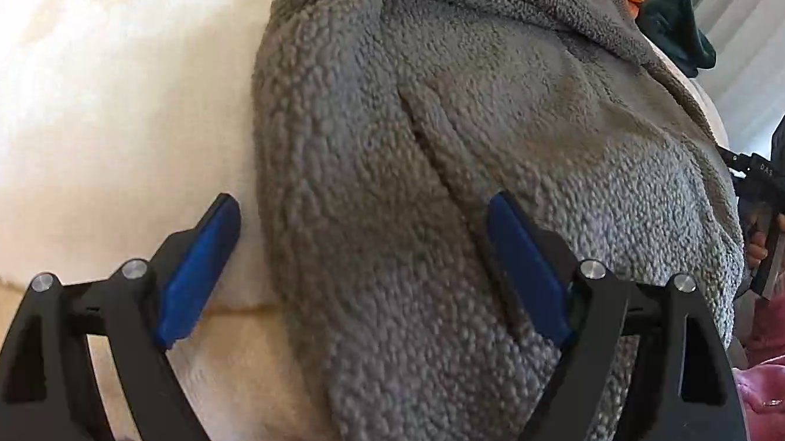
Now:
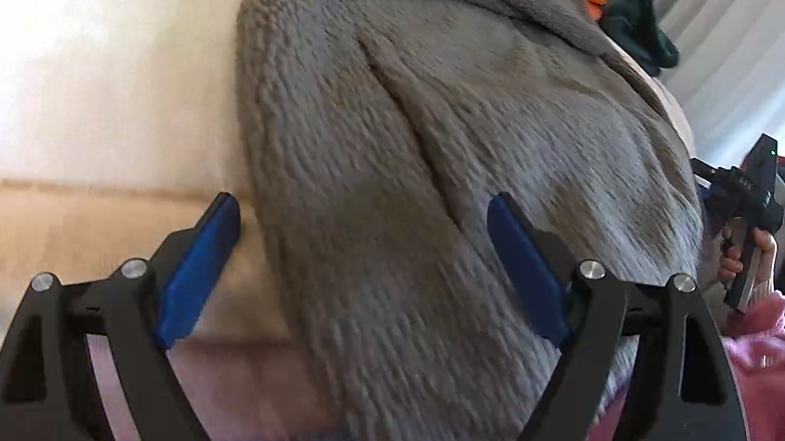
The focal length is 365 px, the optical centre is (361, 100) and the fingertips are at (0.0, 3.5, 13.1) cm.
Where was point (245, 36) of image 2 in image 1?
[265, 95]
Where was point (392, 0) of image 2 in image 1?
[434, 29]
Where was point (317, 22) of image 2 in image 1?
[350, 76]
